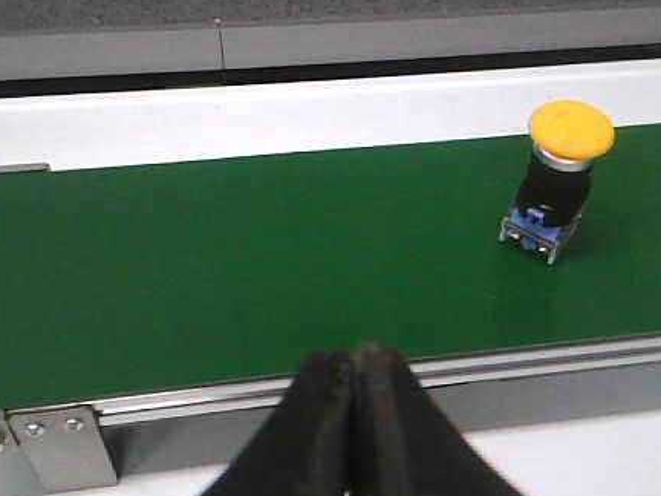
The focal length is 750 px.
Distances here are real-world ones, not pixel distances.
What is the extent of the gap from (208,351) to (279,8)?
296 millimetres

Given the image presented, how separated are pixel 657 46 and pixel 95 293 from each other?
0.501m

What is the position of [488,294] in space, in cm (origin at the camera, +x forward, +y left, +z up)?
(36.0, -7.6, -2.2)

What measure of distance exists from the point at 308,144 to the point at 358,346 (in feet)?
0.817

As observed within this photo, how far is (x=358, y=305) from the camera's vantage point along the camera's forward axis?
1.167ft

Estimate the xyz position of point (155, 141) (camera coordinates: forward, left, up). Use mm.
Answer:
(536, 125, 76)

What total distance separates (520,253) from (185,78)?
1.053 ft

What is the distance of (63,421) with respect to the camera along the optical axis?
32.2cm

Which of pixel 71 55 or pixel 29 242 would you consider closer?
pixel 29 242

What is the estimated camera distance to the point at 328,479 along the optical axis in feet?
0.267

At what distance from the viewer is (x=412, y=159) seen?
0.426 metres

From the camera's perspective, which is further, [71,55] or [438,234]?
[71,55]

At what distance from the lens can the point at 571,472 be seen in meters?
0.373

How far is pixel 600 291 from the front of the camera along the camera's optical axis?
362mm

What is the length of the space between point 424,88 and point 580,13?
135 millimetres

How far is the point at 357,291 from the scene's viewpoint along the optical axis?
36.1cm

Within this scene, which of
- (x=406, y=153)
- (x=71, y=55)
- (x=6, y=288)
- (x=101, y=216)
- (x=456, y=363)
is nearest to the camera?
(x=456, y=363)

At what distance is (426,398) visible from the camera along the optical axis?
0.099 m

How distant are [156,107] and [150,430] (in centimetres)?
26.7

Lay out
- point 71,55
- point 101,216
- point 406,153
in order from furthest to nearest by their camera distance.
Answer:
point 71,55 > point 406,153 > point 101,216

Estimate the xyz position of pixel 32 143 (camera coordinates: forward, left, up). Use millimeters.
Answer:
(532, 208, 74)

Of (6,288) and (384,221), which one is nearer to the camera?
(6,288)

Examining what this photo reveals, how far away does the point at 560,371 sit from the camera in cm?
35.1
